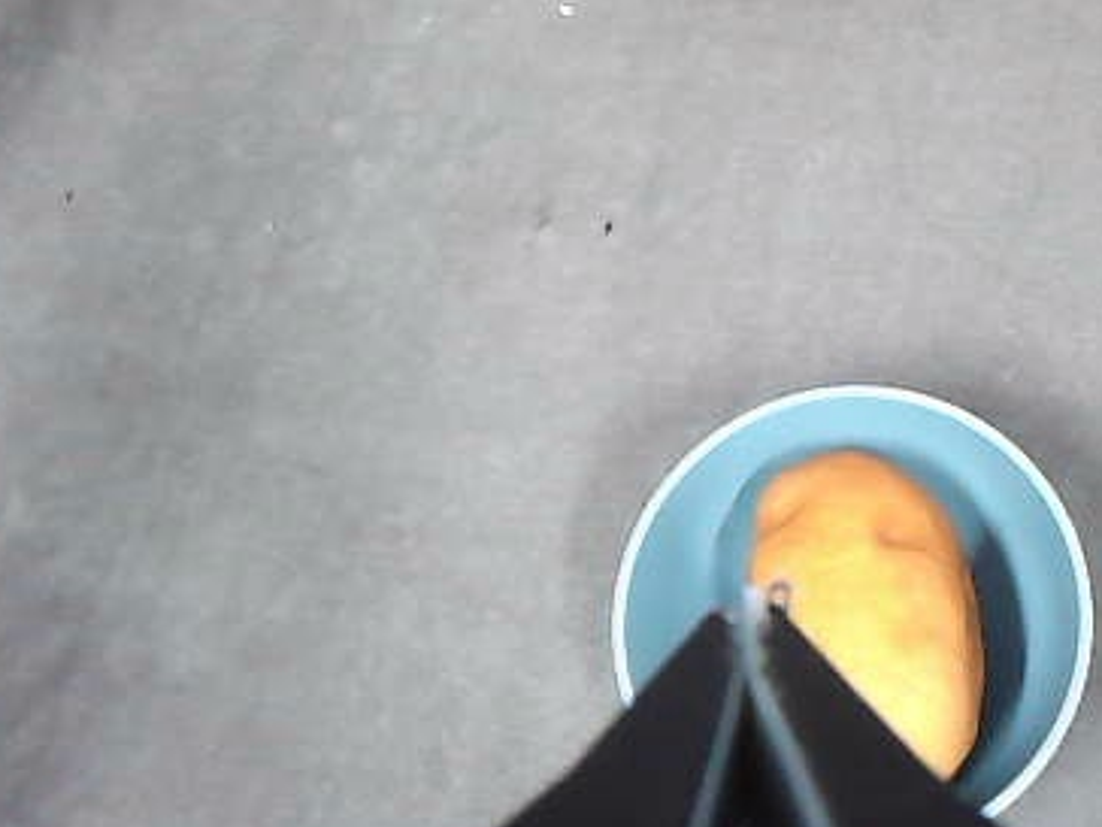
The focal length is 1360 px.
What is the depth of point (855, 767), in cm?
9.7
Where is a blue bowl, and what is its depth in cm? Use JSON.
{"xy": [1036, 567], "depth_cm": 35.1}
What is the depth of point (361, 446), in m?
0.45
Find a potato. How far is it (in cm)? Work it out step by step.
Location: (870, 604)
Endpoints: (780, 473), (982, 686)
Apparent span = √((982 - 780)² + (686 - 473)²) = 294 px
Actual span ≈ 7.6 cm
Depth = focal length × actual span / apparent span = 1360 × 7.6 / 294 = 35.2 cm
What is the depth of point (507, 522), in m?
0.43
